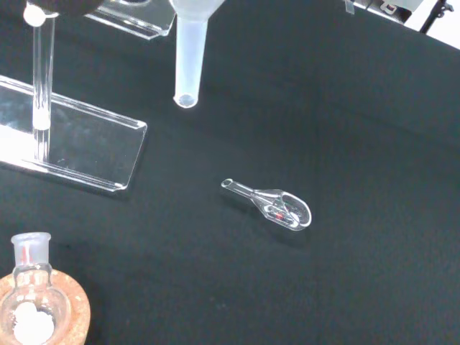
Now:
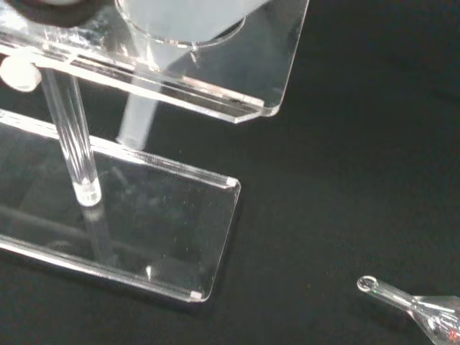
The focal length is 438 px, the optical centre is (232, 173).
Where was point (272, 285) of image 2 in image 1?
[168, 184]
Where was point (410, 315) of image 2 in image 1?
[252, 201]
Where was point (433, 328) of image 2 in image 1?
[266, 210]
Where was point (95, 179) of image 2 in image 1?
[49, 111]
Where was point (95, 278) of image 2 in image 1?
[47, 173]
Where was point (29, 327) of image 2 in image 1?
[3, 197]
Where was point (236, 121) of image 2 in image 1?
[148, 39]
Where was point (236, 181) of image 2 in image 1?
[144, 123]
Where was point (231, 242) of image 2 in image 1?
[140, 159]
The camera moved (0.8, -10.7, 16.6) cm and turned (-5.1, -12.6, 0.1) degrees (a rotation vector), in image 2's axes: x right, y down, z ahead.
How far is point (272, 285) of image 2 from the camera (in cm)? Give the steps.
In image 1: (168, 184)
Lens distortion: small
Without the rotation = (168, 184) rotated by (5.1, 12.6, -0.1) degrees = (265, 145)
Shift in y = 145 − 285 = -140 px
Pixels from centre = 145 − 173 = -28 px
Depth = (focal length × move down − pixels from centre × move ahead) / shift = (438 × (-10.7) − (-28) × 16.6) / (-140) = (-4686.6 − (-464.8)) / (-140) = -4221.8 / (-140) = 30.2 cm
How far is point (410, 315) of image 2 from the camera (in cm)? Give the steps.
In image 1: (252, 201)
Lens distortion: small
Without the rotation = (252, 201) rotated by (5.1, 12.6, -0.1) degrees = (351, 162)
Shift in y = 162 − 315 = -153 px
Pixels from centre = 162 − 173 = -11 px
Depth = (focal length × move down − pixels from centre × move ahead) / shift = (438 × (-10.7) − (-11) × 16.6) / (-153) = (-4686.6 − (-182.6)) / (-153) = -4504 / (-153) = 29.4 cm
